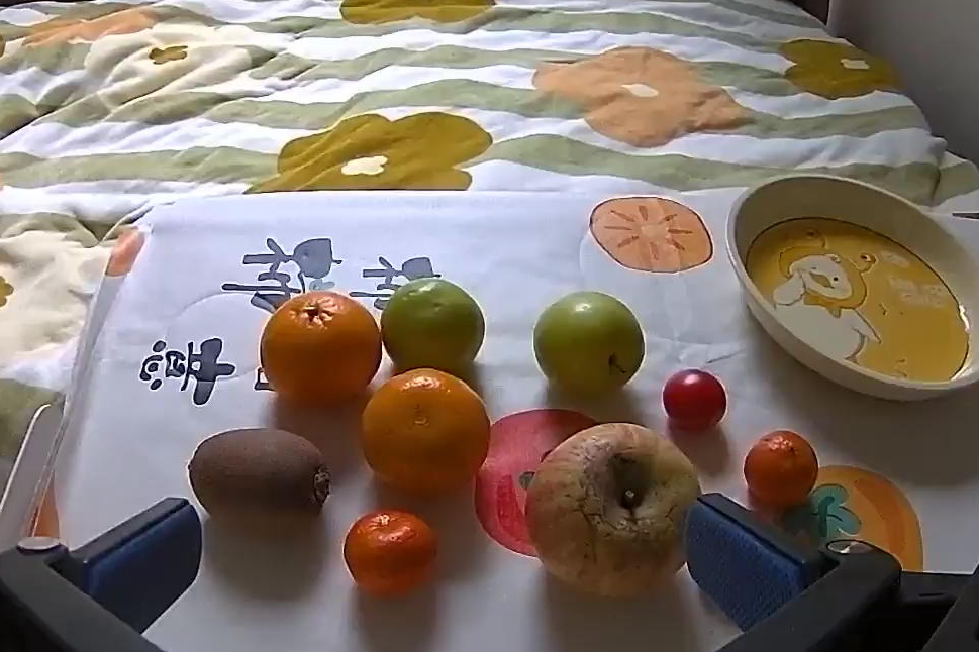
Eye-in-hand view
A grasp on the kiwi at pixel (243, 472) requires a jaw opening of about 41 mm.
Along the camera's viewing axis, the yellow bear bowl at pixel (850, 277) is 438 mm out.
